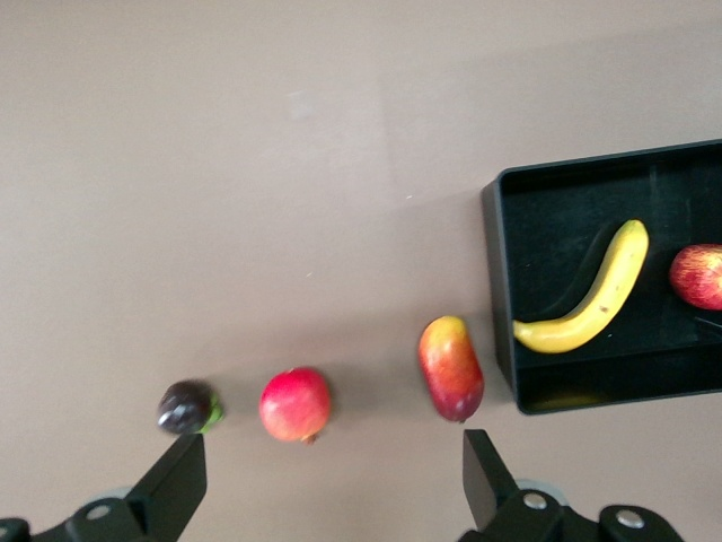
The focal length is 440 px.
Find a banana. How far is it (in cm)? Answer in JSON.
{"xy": [565, 333], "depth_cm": 47.5}
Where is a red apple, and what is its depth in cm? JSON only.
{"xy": [695, 271], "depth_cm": 45.6}
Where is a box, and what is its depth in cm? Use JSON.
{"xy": [553, 215], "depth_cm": 49.7}
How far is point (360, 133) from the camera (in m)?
0.487
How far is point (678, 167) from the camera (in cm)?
48.7
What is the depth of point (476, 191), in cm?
49.5
